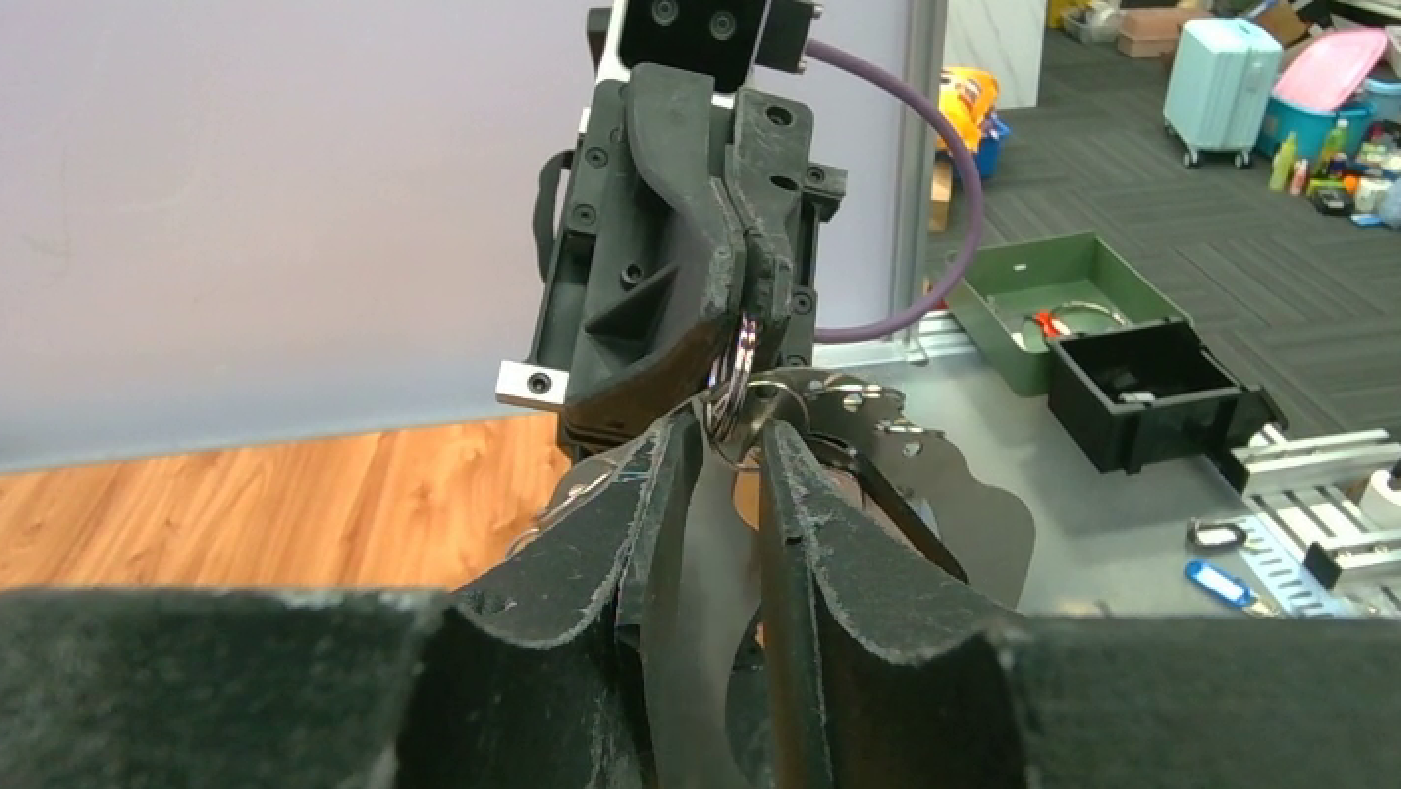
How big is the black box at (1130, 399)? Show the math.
Physical size ≈ 16.8 cm
Endpoints: (1052, 414), (1238, 380)
Size in the image = √((1238 − 1052)² + (414 − 380)²) = 189 px
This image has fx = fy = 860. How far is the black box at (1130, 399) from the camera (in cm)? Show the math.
Depth = focal length × physical size ÷ size in the image = 860 × 16.8 ÷ 189 = 76.4 cm
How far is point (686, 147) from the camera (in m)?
0.209
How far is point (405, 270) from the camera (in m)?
0.849
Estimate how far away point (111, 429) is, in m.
0.897
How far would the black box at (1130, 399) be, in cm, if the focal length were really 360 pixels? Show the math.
Depth = focal length × physical size ÷ size in the image = 360 × 16.8 ÷ 189 = 32.0 cm
